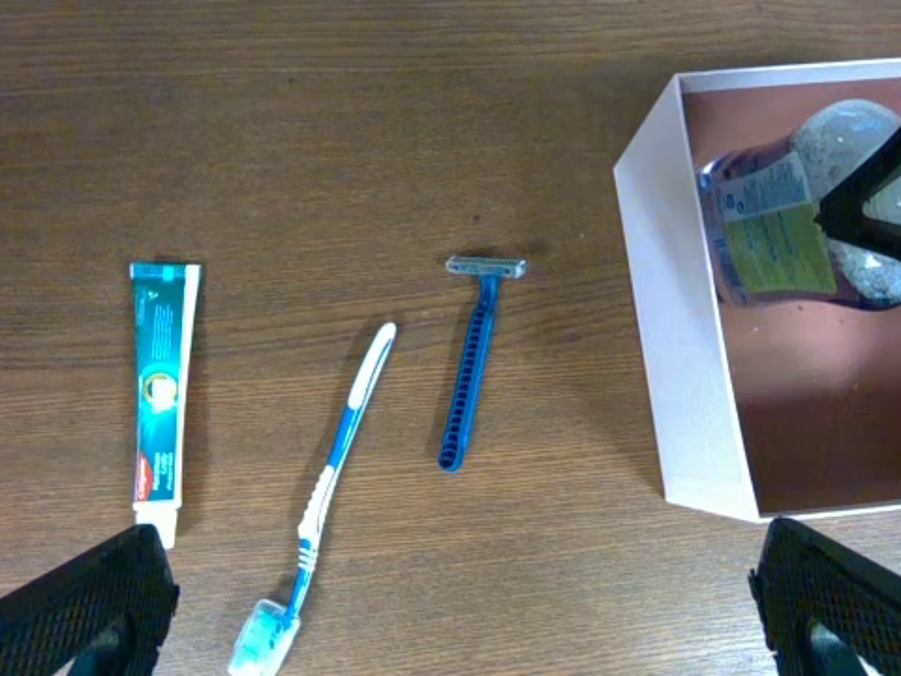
If a detector's box for the toothpaste tube at 164,280 landed squarely on the blue razor at 490,269, is the box displaced to the right or left of where it belongs? Answer: right
Suppose the toothpaste tube at 164,280 gets flicked horizontally so it leaves the picture as soon as possible. Does it go left or right? Answer: left
If the toothbrush at 273,622 were moved slightly leftward in the frame, would it get farther from the blue razor at 490,269 in the image? Answer: yes
